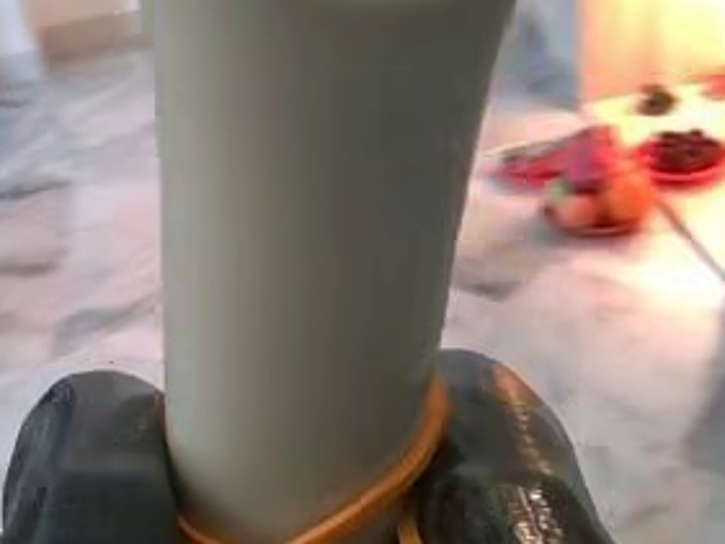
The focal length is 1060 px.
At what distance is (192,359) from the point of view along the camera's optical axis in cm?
7.2

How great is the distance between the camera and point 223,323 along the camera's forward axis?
0.227ft

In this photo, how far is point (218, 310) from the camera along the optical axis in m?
0.07

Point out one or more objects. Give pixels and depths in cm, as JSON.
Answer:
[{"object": "dustpan handle", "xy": [308, 264], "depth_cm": 6.6}]

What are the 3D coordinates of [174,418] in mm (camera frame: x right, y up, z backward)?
(-14, -11, -77)

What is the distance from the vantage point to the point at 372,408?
0.07 metres

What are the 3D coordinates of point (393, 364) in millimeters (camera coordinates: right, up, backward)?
(2, -6, -73)

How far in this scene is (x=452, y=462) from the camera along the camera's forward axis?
0.255 feet

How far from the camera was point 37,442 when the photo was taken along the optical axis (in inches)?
3.27

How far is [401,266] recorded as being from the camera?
0.227ft

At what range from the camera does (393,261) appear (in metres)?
0.07
